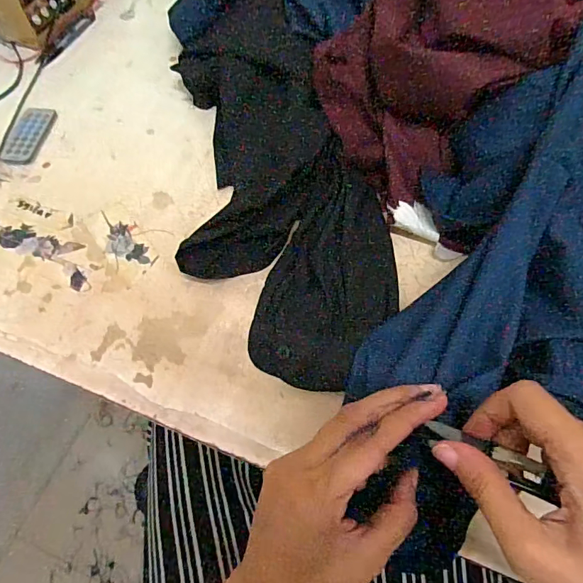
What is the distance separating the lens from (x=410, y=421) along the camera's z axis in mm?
230

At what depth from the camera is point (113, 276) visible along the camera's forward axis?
45.4 centimetres

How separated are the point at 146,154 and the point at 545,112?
405 millimetres

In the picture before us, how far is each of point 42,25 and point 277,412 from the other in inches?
23.70

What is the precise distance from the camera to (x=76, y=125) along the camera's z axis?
547mm

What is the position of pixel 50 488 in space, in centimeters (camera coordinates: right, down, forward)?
(-56.0, 45.7, 103.8)

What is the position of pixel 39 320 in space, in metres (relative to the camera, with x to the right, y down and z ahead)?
(-0.242, 0.029, 0.433)

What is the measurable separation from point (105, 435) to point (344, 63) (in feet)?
3.342

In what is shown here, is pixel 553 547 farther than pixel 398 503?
No

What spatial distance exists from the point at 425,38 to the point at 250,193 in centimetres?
22.4

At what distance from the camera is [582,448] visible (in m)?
0.189

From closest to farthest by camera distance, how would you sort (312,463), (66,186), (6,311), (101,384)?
(312,463), (101,384), (6,311), (66,186)

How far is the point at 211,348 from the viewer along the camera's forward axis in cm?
40.8

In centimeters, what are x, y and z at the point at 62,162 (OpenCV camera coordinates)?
(-26.5, -14.8, 52.4)

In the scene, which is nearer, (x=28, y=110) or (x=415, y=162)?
(x=415, y=162)

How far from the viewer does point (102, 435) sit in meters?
1.109

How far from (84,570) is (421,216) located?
3.446 feet

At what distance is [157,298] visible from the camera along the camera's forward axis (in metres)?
0.437

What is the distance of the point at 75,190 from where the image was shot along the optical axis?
0.502 meters

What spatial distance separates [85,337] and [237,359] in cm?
14.7

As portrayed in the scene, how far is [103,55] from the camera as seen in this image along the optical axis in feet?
2.002

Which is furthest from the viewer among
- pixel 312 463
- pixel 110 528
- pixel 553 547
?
pixel 110 528

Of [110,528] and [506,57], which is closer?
[506,57]
